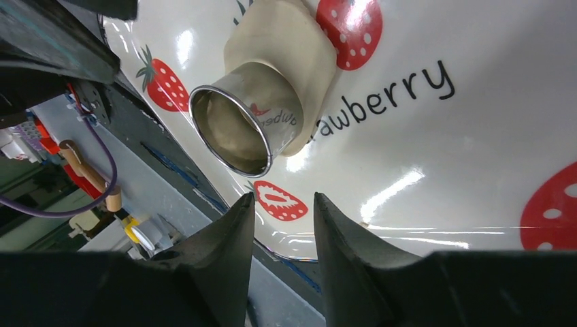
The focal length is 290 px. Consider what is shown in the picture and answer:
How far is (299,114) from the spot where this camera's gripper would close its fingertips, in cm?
5.0

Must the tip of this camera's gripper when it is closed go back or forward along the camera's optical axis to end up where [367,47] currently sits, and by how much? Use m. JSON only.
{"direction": "back", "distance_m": 0.020}

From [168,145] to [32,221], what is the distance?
18.853ft

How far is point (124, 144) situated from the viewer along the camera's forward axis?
0.425 metres

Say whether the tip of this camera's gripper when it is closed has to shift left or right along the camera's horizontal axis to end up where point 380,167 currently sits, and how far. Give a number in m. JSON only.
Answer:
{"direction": "right", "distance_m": 0.054}

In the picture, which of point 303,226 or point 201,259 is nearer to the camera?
point 201,259

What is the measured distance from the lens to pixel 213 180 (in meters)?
0.284

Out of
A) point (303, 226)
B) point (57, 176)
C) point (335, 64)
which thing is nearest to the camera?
point (335, 64)

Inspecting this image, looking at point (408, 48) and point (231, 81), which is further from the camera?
point (231, 81)

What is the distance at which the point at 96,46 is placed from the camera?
0.343ft

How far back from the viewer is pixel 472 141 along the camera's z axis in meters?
0.126

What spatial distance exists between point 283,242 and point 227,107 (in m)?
0.152

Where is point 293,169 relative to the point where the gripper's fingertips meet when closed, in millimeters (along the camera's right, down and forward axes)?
(6, -13, 66)

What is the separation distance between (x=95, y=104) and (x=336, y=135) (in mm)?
361

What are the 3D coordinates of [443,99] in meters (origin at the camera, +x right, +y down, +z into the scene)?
(0.066, -0.027, 0.123)

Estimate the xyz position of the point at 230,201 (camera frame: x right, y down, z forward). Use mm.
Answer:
(-56, 36, 291)

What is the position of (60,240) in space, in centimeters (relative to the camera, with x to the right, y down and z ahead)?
(-361.2, 119.7, 463.2)

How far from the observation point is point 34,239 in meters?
4.530

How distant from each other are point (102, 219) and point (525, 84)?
17.271ft

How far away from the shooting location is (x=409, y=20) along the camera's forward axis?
0.371 feet

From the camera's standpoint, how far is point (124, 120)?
1.223ft

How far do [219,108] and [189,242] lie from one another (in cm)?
11.2

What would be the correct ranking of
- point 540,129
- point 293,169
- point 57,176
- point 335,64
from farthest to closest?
point 57,176
point 293,169
point 335,64
point 540,129

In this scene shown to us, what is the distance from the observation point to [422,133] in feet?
0.453

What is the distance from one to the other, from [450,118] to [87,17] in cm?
31.6

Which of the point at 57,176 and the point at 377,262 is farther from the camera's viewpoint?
the point at 57,176

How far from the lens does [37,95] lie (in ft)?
1.188
